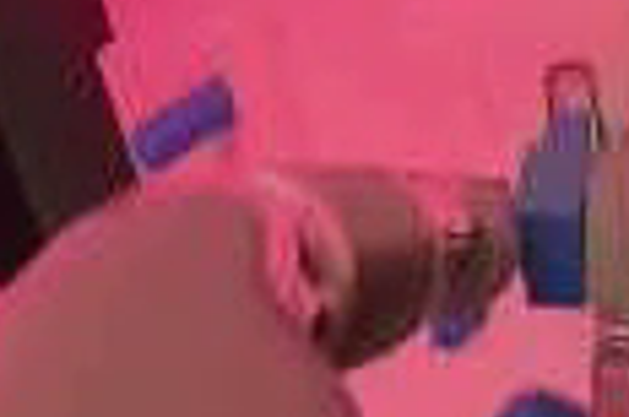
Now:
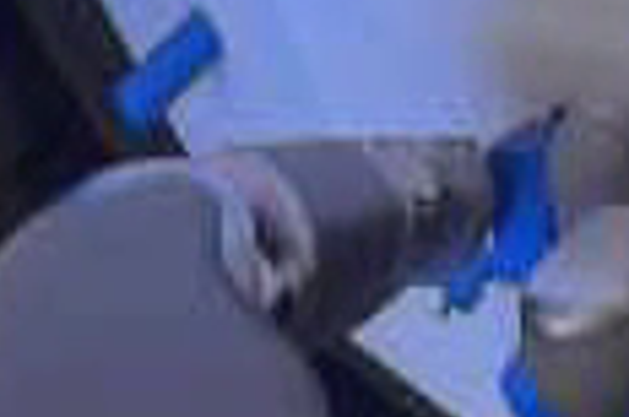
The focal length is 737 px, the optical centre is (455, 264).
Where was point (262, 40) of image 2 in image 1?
[274, 91]
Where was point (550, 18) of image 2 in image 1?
out of view
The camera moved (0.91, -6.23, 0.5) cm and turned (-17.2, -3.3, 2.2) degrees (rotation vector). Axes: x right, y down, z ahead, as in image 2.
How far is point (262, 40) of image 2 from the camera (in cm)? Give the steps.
Same point in image 1: (274, 91)
Lens distortion: too large to triangulate
Estimated depth ≈ 22.7 cm
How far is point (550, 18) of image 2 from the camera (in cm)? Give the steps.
Same point in image 1: out of view, so can't triangulate
Estimated depth ≈ 13.5 cm
